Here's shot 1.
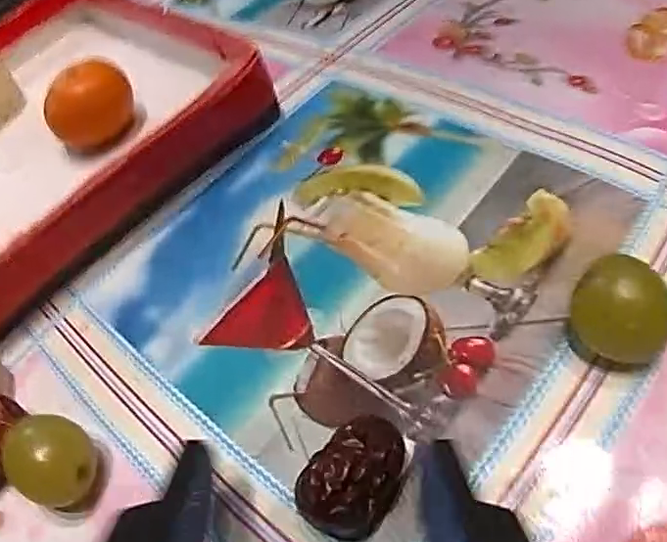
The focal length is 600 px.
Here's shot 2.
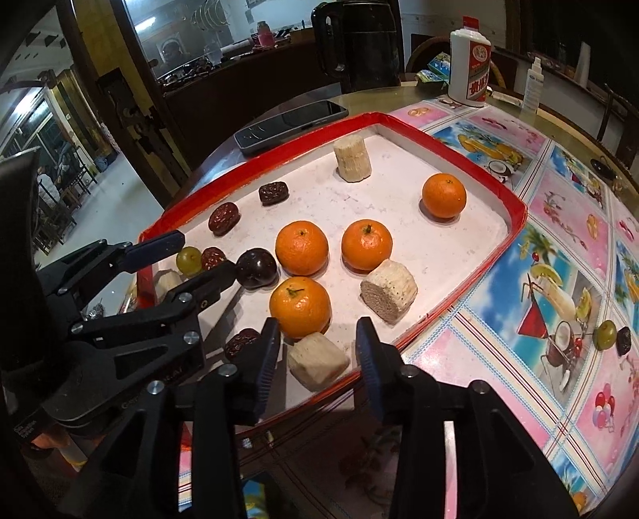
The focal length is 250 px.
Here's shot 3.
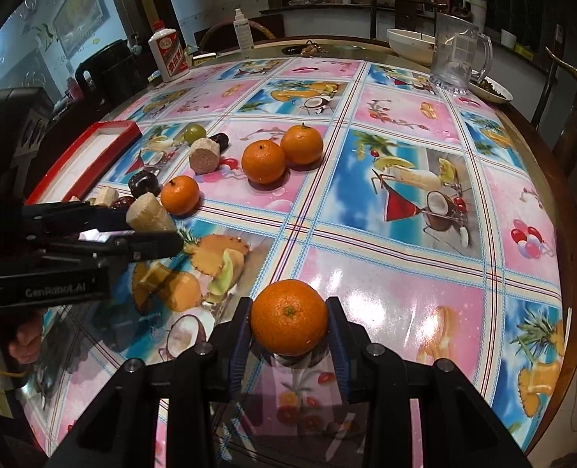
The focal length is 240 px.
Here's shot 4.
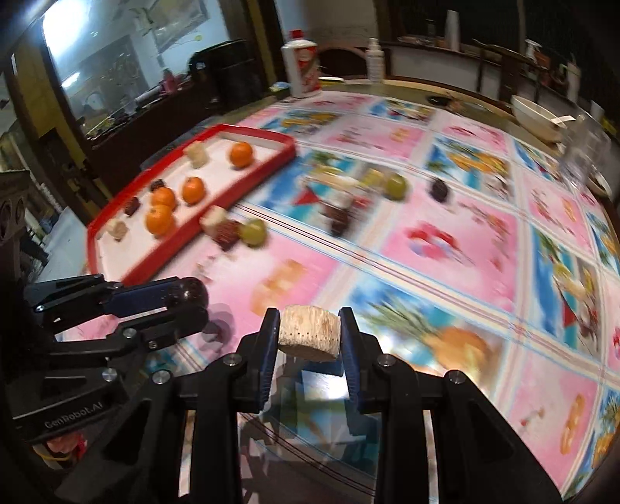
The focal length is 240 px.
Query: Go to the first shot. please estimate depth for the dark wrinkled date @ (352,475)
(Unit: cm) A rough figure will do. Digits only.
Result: 12
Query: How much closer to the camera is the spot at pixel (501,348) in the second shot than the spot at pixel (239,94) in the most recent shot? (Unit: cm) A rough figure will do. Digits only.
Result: 43
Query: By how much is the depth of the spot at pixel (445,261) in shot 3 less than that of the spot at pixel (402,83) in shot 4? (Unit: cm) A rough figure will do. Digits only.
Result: 44
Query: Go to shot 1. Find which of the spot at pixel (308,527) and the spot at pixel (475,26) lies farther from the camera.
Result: spot at pixel (475,26)
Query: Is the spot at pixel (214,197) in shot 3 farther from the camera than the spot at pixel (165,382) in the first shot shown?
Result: yep
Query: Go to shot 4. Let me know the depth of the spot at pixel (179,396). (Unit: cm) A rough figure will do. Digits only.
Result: 6
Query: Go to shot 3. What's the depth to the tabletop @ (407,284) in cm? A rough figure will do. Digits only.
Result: 13
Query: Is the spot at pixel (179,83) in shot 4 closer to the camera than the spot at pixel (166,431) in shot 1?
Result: nope
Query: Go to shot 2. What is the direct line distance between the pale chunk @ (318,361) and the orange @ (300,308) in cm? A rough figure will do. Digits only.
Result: 3
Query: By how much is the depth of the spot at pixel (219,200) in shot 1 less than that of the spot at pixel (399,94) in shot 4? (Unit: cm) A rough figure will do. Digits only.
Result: 26
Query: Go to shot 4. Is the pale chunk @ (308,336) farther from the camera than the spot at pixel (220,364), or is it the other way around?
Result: pale chunk @ (308,336)
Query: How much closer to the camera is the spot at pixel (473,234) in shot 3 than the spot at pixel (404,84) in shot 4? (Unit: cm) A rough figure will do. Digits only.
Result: 42
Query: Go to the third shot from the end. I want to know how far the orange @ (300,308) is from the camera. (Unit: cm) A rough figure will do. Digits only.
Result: 13
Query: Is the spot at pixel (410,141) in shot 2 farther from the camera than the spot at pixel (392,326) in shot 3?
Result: yep
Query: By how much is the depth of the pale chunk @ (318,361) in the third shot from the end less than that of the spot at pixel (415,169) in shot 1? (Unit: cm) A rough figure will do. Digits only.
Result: 7
